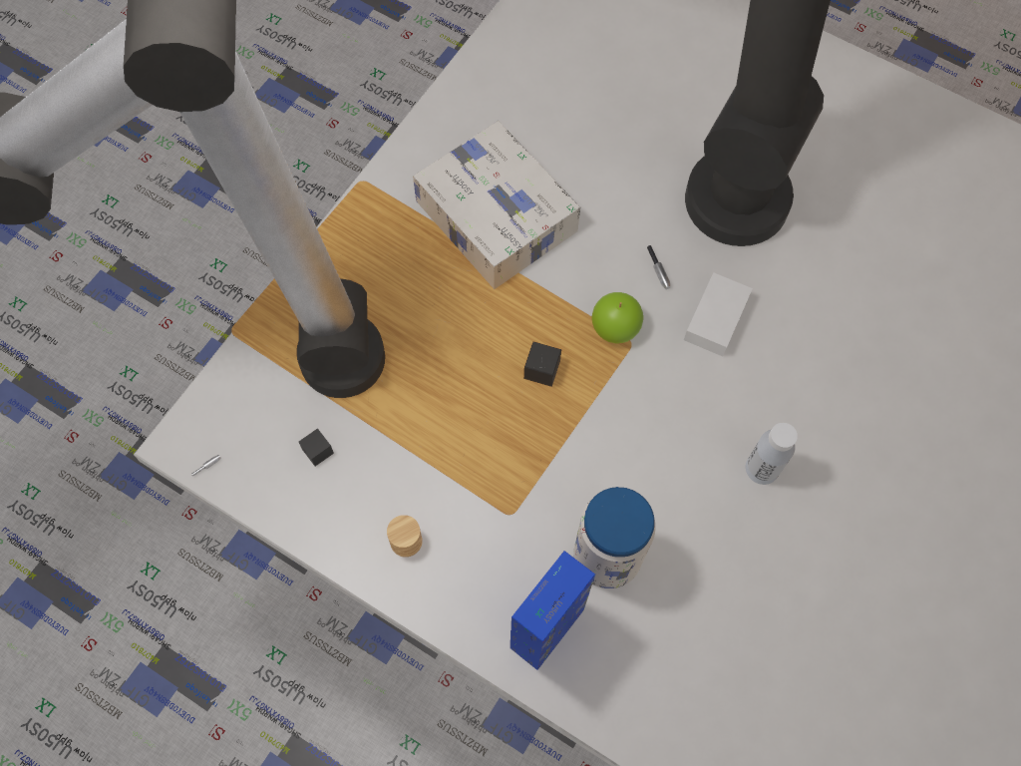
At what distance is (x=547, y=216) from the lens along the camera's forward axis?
147.3 centimetres

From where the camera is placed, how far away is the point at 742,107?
1335mm

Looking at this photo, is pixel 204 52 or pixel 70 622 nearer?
pixel 204 52

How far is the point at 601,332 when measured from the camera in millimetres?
1438

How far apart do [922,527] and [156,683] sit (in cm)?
147.7

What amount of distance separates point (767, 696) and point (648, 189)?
0.683 meters

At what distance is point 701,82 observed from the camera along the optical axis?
5.372 feet

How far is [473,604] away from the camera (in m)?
1.337

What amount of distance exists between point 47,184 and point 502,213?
598mm

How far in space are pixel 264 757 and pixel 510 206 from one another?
1222 mm

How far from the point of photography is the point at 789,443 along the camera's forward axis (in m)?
1.297

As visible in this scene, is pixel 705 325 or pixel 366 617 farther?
pixel 366 617

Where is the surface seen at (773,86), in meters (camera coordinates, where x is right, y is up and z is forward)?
(0.292, 0.330, 1.273)

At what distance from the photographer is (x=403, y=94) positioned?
2731 mm

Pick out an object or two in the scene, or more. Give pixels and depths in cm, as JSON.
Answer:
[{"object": "block", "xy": [542, 364], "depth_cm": 141.8}]

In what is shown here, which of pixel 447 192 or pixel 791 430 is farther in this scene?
pixel 447 192

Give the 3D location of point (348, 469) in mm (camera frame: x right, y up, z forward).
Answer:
(-198, -106, 1402)

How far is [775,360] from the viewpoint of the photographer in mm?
1465
